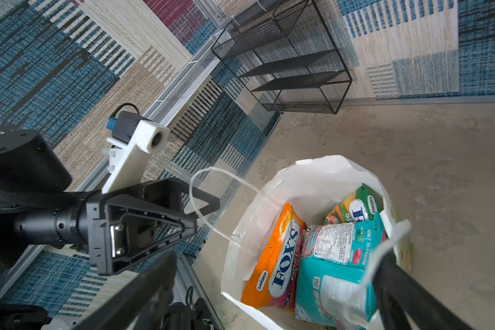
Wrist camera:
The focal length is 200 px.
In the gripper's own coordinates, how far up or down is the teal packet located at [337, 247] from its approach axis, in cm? 12.8 centimetres down
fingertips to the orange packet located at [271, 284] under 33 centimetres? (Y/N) Y
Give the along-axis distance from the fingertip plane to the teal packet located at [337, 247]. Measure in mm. 115 millimetres
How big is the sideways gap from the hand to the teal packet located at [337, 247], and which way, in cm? 8.2 centimetres to the right
